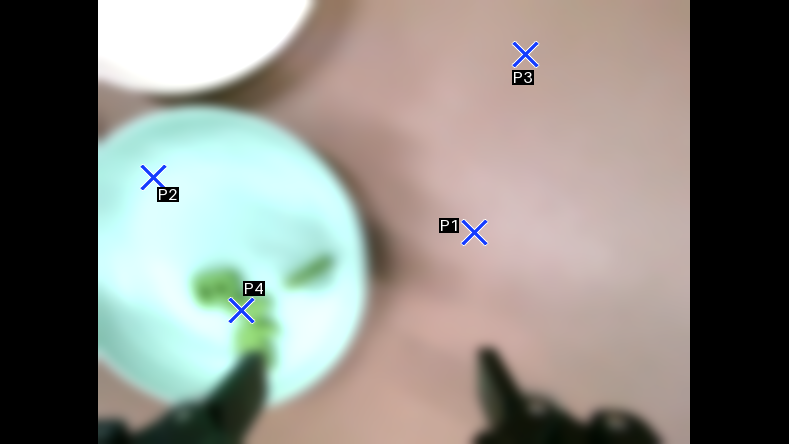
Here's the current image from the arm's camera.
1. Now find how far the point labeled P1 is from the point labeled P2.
8.6 in.
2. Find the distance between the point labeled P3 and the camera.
9.1 in.
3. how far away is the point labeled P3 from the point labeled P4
10.1 in.
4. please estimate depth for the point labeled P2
9.3 in.
